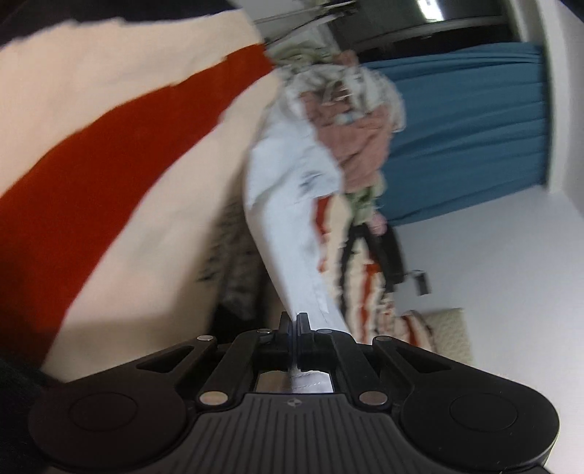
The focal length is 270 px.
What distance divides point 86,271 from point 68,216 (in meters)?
0.038

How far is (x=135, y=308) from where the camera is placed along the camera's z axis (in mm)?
166

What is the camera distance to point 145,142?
0.202 metres

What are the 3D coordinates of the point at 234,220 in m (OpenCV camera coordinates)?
(-0.070, -0.038, 0.307)

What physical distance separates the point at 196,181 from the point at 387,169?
1.912 meters

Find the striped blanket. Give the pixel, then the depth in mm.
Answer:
(110, 153), 164 mm

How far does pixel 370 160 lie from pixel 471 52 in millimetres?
1143

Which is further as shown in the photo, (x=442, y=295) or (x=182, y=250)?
(x=442, y=295)

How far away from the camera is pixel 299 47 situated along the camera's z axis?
1217 millimetres

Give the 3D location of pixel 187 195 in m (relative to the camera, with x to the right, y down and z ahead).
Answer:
(-0.104, -0.055, 0.246)

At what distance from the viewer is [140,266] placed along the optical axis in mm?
180

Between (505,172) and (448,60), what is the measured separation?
1.110 meters

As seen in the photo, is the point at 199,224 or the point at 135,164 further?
the point at 199,224

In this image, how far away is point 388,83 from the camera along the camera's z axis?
1.282 meters

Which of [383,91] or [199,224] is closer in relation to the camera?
[199,224]

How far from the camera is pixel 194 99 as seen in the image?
0.281 m

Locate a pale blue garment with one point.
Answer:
[288,233]

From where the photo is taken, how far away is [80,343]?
118mm

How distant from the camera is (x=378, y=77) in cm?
125.5
